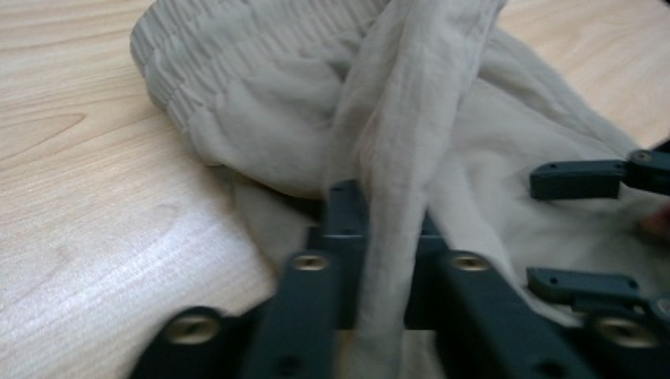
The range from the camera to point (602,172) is 0.171 metres.
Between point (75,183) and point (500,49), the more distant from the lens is point (500,49).
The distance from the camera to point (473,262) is 0.075 metres.
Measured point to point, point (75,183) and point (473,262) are 0.161 metres apart.
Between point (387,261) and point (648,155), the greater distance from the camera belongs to point (648,155).
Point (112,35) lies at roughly 0.186 metres from the camera.
